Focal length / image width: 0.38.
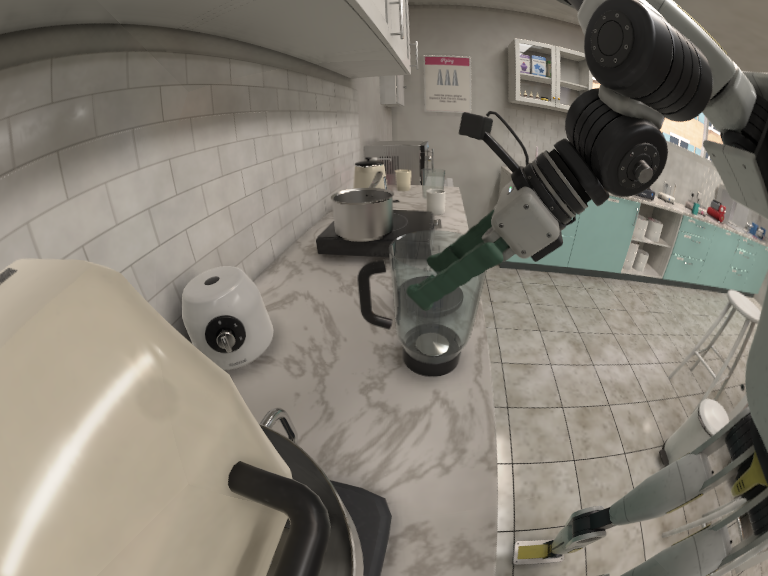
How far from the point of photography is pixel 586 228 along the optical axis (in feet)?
7.087

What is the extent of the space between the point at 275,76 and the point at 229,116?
269 millimetres

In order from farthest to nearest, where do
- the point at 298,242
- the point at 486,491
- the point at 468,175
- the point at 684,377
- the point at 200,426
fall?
1. the point at 468,175
2. the point at 684,377
3. the point at 298,242
4. the point at 486,491
5. the point at 200,426

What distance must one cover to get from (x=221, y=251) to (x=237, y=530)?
0.660 m

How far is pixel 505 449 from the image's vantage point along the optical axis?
3.741 feet

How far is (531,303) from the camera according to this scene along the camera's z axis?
2.118m

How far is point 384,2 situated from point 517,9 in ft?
7.624

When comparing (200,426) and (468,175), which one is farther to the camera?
(468,175)

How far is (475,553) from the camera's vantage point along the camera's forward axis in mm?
217

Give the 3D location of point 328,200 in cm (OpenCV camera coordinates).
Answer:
(-24.6, -38.9, 123.3)

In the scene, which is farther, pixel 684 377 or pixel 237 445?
pixel 684 377

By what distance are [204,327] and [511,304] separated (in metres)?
2.145

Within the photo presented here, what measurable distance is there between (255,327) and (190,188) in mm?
322

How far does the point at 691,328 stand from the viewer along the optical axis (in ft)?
5.255

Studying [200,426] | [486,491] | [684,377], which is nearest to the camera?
[200,426]

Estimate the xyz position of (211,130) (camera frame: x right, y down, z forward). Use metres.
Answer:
(-0.382, -0.349, 0.497)

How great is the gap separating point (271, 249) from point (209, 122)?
0.425 meters

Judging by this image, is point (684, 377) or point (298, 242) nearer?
point (298, 242)

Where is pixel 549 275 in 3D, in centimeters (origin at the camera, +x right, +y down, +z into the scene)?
(159.4, -12.0, 248.2)

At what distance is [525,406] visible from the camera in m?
1.335

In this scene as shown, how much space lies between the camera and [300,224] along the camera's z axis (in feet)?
3.276

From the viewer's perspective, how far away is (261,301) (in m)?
0.505

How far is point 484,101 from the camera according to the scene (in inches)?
88.68
